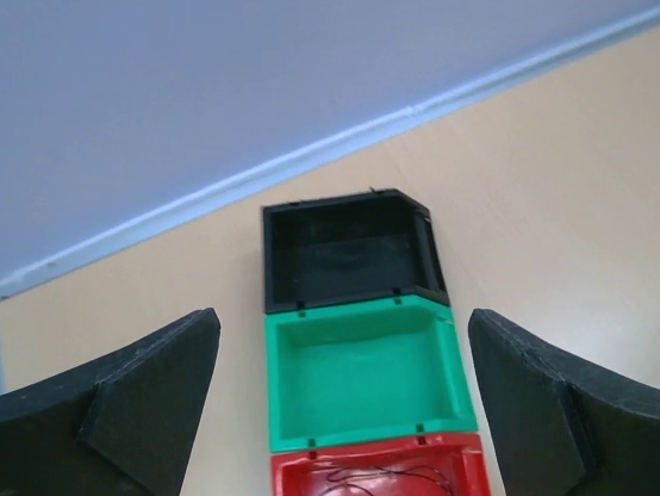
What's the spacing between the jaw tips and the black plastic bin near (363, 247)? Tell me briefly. Estimated at 15.4 inches.
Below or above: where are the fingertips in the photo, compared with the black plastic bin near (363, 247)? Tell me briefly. The fingertips appear below the black plastic bin near (363, 247) in the photo.
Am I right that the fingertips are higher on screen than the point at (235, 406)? Yes.
